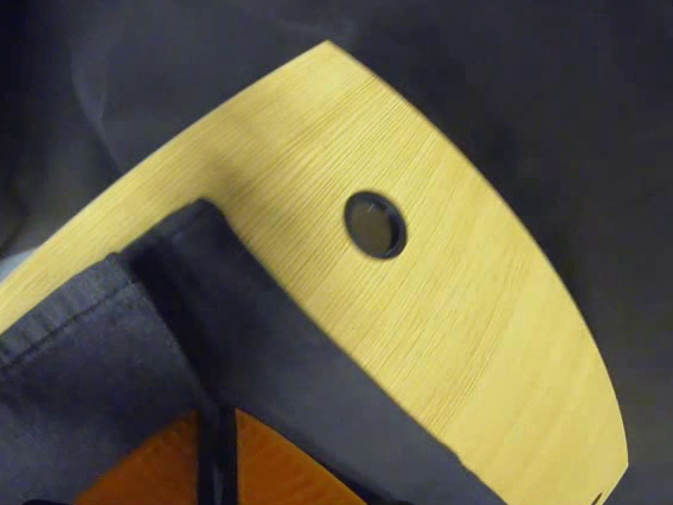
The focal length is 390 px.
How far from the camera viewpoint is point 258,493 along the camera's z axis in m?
0.08

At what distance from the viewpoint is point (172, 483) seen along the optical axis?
3.08 inches

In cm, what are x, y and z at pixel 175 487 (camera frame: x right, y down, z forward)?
(-3.6, 7.2, 7.6)

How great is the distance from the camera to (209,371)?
201mm

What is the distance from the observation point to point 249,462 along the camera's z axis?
0.10m

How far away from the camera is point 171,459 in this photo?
3.69 inches

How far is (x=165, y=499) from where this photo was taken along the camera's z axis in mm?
68

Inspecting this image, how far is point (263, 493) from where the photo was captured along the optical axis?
79mm

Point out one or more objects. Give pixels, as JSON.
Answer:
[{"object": "jeans", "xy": [65, 375]}, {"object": "wooden table", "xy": [468, 315]}]

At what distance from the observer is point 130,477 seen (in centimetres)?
7.7
